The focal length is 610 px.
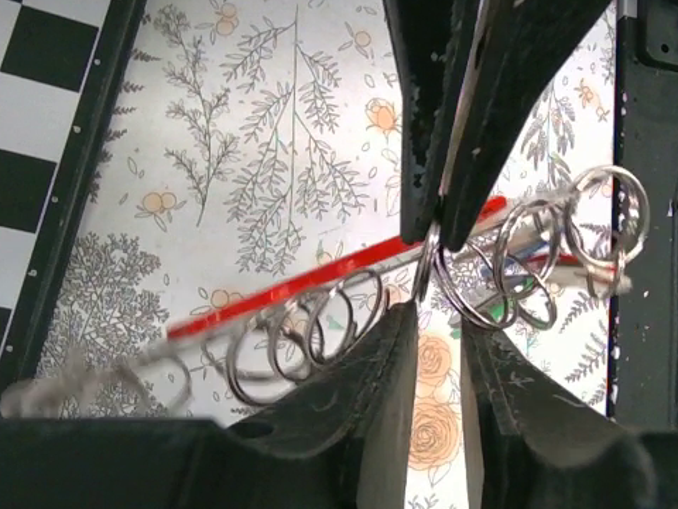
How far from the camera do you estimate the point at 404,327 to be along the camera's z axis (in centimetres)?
12.8

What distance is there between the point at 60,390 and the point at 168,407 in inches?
1.99

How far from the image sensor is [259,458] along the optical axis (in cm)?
4.1

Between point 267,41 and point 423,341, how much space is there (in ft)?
0.627

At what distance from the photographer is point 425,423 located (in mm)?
341

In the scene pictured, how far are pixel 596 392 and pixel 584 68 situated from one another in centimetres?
20.7

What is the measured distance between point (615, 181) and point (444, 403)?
0.586ft

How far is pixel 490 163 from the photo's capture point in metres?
0.101

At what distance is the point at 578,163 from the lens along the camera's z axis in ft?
1.202

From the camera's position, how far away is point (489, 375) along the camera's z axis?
97 mm

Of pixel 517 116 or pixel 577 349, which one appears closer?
pixel 517 116

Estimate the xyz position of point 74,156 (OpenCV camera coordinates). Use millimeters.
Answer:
(-125, -47, 317)

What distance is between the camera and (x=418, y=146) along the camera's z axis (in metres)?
0.101

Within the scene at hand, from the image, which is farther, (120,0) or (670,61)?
(670,61)

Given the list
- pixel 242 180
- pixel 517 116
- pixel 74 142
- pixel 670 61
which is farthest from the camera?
pixel 670 61

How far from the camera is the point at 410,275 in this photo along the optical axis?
0.353 metres

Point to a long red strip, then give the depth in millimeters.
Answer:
(311, 282), 339 millimeters

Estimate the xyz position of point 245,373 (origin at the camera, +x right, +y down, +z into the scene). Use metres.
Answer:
(-0.047, 0.062, 0.329)
